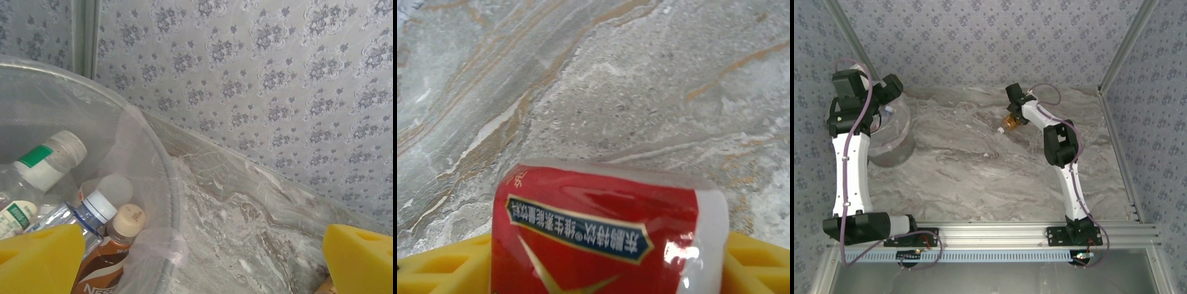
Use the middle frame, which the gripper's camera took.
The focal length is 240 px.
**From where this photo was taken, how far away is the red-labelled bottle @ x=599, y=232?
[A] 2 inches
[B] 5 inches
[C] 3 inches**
A

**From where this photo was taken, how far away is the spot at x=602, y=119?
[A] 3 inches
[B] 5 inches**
B

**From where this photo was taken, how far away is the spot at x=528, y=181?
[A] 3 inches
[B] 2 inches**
A

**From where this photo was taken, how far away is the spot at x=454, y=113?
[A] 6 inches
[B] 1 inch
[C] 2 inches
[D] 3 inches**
A

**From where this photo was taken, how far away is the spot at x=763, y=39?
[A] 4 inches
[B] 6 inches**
A

